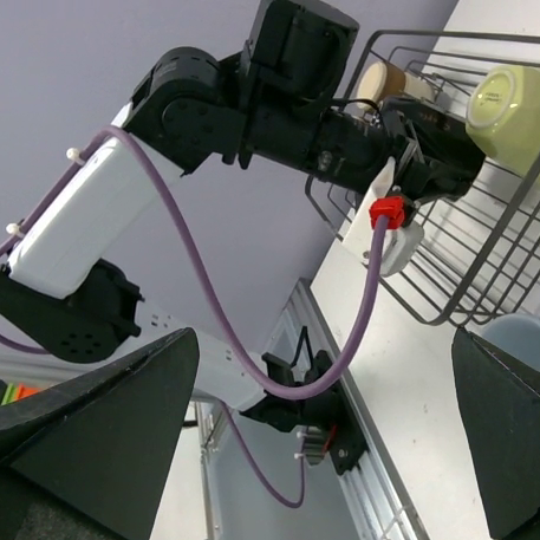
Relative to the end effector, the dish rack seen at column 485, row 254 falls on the right.
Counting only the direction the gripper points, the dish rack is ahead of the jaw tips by 174 mm.
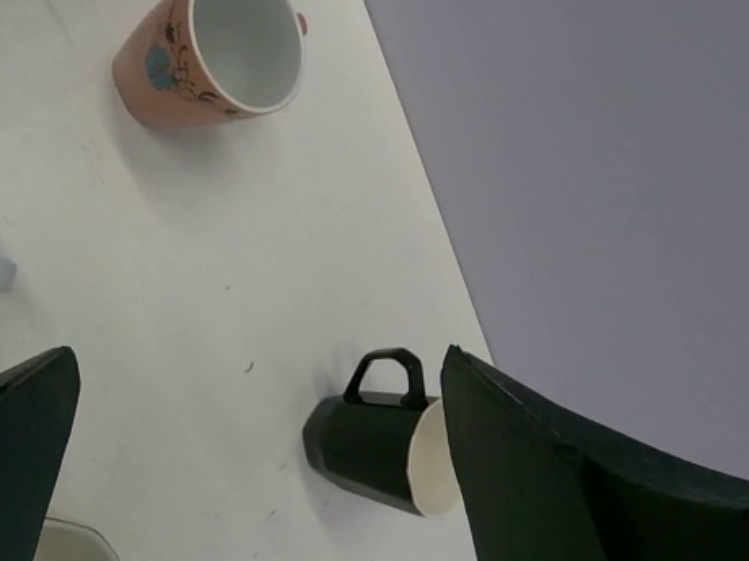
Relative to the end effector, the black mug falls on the right.
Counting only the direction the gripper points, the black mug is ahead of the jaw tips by 118 mm.
